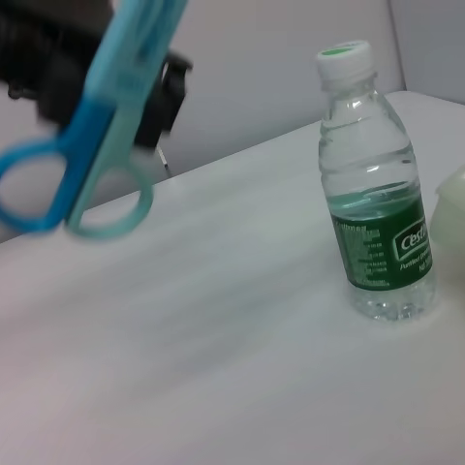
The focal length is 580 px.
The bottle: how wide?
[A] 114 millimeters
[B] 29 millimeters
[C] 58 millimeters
C
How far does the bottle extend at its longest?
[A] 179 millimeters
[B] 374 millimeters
A
